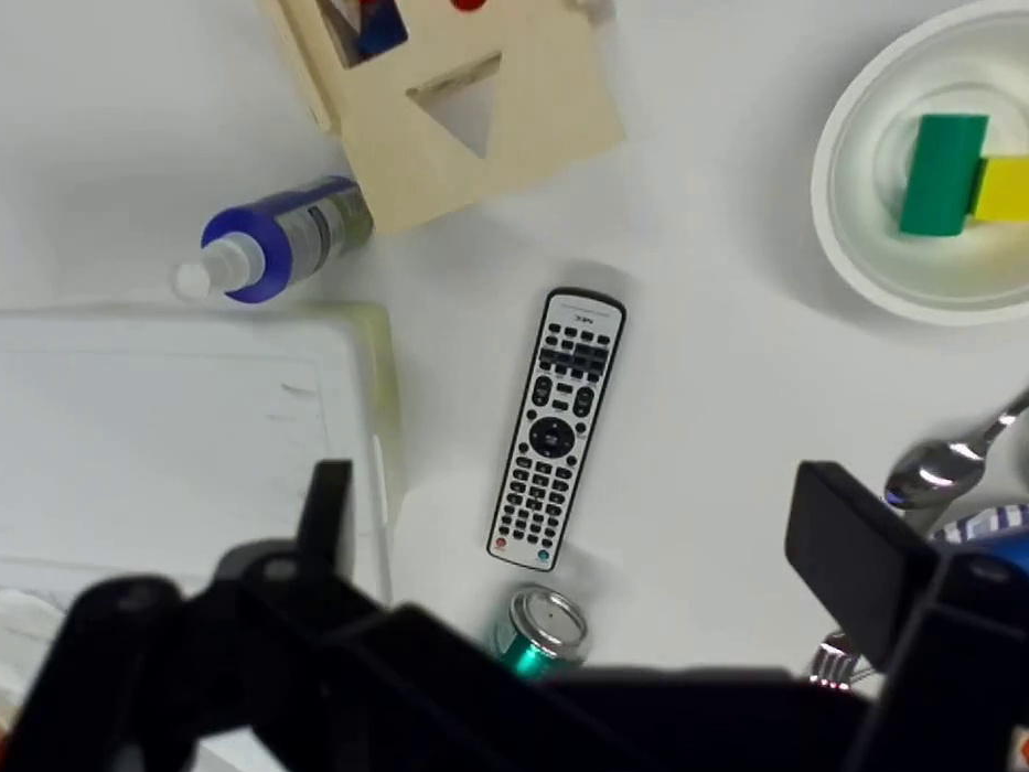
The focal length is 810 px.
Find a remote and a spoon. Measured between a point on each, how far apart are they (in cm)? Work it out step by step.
Remote: pixel (585, 318), depth ~ 50.5 cm
Spoon: pixel (938, 472), depth ~ 49.9 cm
Difference in the image plane ~ 23.6 cm
Depth difference = 50.5 - 49.9 = 0.6 cm
Total distance = sqrt(difference in the image plane**2 + depth difference**2) = sqrt(23.6**2 + 0.6**2) = 23.6 cm
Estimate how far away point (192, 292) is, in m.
0.385
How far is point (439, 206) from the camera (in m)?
0.400
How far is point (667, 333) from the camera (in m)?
0.517
